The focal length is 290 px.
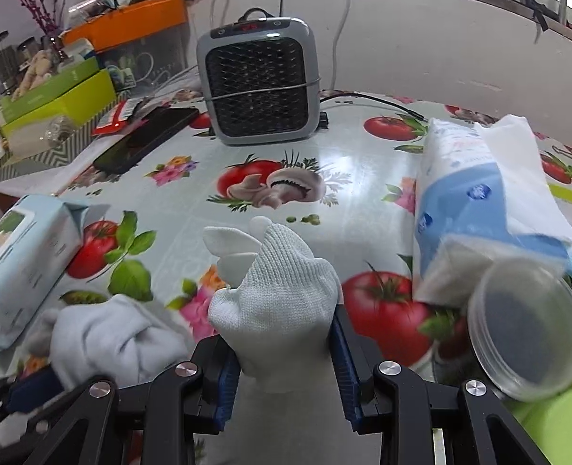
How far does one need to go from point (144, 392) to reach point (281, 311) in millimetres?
49

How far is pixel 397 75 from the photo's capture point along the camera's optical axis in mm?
506

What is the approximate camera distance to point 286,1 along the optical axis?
18.08 inches

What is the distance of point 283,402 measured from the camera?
131 millimetres

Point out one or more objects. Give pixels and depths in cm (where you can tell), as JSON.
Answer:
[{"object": "heater", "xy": [260, 79], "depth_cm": 25.0}, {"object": "clear round lid", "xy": [529, 329]}]

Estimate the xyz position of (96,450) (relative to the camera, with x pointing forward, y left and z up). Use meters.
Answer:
(0.039, 0.040, -0.046)

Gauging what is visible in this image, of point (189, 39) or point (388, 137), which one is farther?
point (189, 39)

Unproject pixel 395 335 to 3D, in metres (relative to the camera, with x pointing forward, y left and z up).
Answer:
(0.151, -0.063, -0.058)

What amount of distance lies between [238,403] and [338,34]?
2.023 ft

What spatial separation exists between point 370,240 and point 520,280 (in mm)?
112

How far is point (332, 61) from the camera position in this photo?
0.534m

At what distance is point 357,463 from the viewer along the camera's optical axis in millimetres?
105

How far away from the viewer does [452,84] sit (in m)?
0.471

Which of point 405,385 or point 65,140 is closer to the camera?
point 405,385

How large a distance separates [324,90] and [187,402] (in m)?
0.445

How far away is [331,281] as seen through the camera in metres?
0.101

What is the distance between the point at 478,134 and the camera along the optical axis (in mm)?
164
